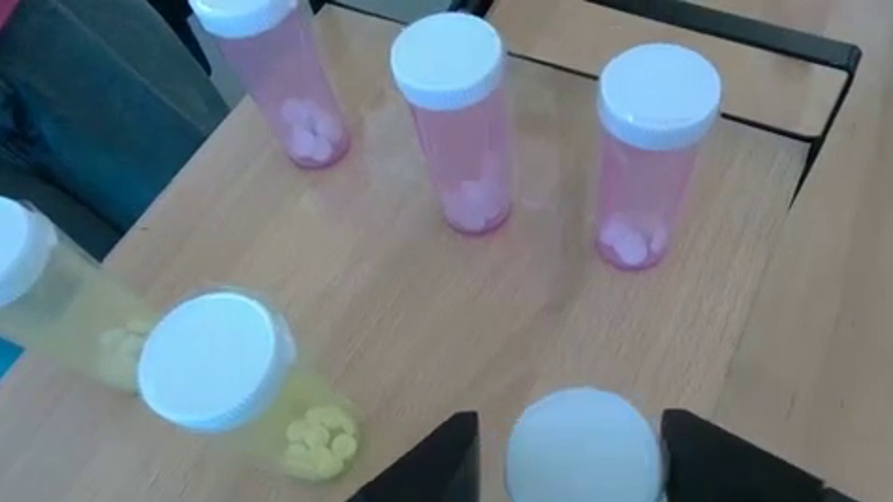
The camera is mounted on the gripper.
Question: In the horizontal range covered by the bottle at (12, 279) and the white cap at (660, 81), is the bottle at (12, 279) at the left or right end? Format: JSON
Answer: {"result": "left"}

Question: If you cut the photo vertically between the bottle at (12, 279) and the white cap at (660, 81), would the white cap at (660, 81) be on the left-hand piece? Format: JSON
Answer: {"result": "no"}

